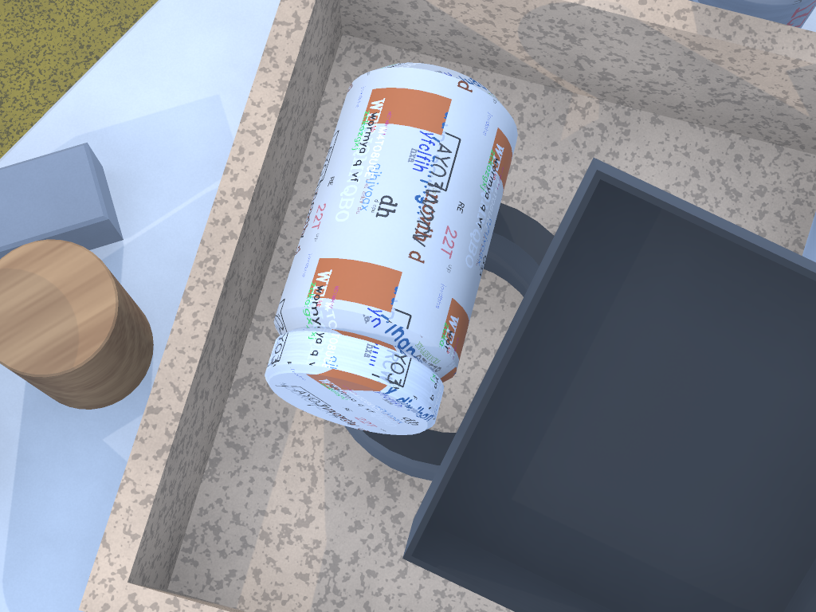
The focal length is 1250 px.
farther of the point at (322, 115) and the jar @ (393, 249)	the point at (322, 115)
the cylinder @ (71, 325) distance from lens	16.9 inches
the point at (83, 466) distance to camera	19.0 inches
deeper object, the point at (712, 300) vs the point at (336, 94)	the point at (336, 94)
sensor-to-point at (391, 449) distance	17.1 inches
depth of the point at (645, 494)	16.7 inches
